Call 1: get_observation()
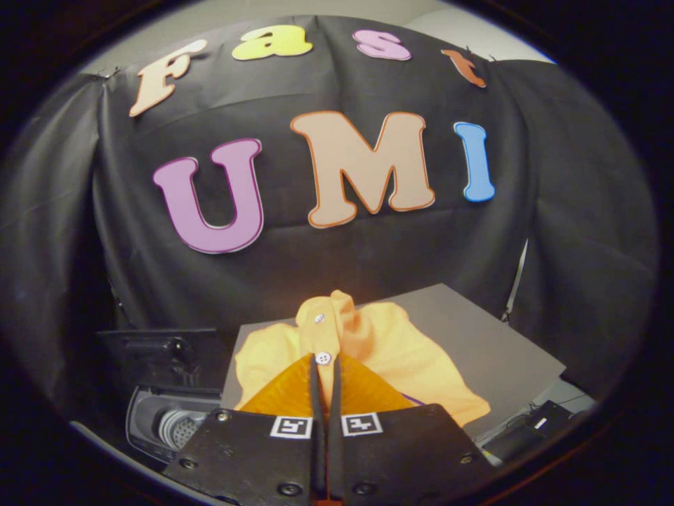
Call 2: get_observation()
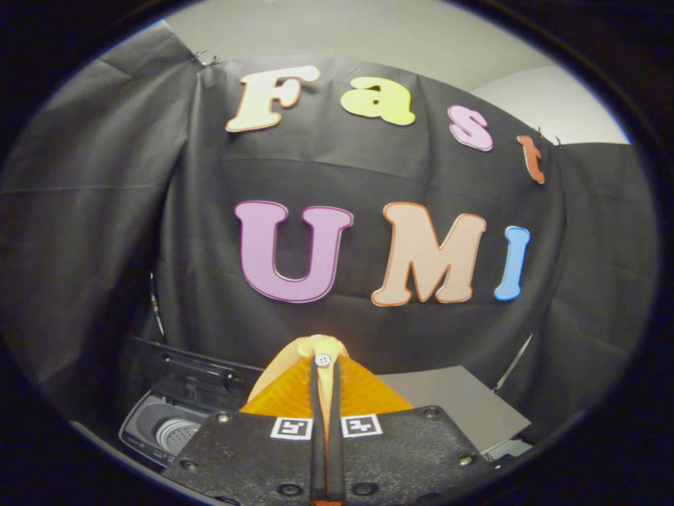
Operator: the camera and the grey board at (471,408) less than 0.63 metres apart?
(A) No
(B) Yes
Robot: (B) Yes
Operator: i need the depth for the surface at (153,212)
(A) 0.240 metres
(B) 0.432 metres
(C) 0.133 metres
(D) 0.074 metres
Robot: (B) 0.432 metres
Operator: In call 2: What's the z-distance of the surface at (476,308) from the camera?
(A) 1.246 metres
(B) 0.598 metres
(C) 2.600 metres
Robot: (B) 0.598 metres
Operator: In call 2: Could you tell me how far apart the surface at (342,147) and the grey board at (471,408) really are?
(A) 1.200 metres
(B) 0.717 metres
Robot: (B) 0.717 metres
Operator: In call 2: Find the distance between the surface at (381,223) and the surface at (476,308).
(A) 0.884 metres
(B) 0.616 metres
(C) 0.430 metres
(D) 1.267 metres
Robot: (C) 0.430 metres
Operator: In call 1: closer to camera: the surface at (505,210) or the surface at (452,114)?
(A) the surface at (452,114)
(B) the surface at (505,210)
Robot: (A) the surface at (452,114)
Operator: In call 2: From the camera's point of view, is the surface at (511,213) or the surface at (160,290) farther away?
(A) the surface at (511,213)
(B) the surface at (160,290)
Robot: (A) the surface at (511,213)
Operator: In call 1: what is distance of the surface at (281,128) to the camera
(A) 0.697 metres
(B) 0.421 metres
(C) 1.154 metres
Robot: (B) 0.421 metres
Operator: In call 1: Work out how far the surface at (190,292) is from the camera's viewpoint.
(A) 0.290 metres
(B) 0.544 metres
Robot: (B) 0.544 metres
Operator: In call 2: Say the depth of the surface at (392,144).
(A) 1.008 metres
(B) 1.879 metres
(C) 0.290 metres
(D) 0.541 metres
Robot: (D) 0.541 metres
